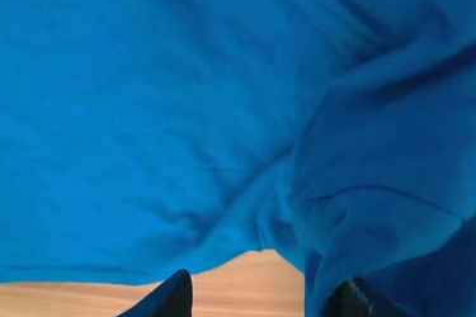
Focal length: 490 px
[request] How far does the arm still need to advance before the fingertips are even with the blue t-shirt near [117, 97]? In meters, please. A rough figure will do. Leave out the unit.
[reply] 0.08
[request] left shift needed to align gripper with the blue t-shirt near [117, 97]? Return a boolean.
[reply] true
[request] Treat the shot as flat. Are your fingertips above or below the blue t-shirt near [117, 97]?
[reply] below
